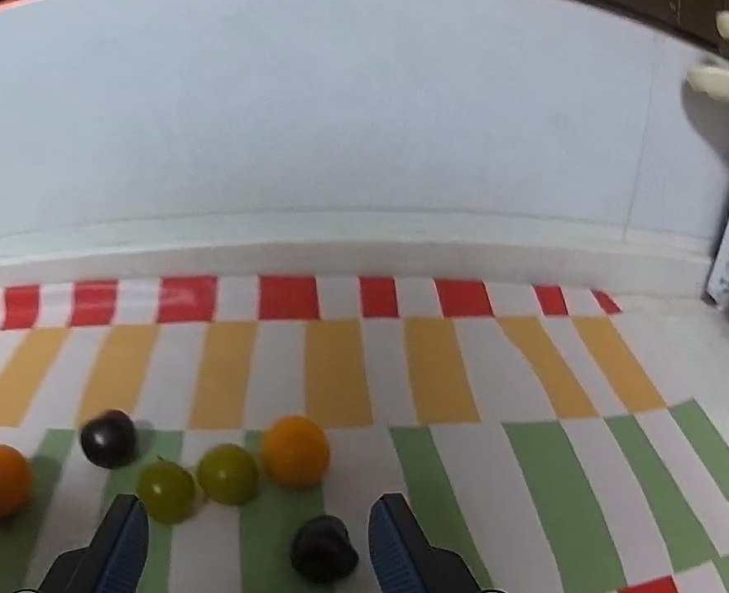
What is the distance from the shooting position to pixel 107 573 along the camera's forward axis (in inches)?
2.86

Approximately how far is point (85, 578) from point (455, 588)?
0.066m

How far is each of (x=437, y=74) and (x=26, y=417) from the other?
0.357 metres

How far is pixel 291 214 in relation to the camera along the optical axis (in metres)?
0.378

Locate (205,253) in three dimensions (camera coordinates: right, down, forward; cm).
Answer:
(-11.6, -3.3, 36.3)

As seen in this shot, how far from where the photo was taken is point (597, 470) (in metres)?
0.255

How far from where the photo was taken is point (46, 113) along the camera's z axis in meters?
0.300

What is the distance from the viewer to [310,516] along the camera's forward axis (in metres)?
0.217

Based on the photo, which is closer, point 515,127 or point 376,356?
point 376,356

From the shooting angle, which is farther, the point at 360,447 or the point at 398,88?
the point at 398,88

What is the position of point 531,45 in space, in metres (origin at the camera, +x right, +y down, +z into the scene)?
(0.133, -0.190, 0.340)

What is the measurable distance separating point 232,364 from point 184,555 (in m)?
0.139

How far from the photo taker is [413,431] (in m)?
0.272

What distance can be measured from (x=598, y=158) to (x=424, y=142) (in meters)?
0.159

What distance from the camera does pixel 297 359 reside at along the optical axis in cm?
31.9

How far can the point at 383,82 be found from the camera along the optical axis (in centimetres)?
34.0

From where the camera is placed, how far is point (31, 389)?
270 millimetres

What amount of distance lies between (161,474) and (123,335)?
0.161m

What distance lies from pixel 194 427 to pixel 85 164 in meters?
0.216

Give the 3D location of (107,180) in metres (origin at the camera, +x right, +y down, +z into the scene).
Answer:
(-0.184, -0.092, 0.336)

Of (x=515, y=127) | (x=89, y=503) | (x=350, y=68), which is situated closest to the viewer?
(x=89, y=503)

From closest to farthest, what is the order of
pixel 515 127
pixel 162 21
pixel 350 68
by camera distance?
1. pixel 162 21
2. pixel 350 68
3. pixel 515 127

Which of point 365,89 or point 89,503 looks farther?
point 365,89
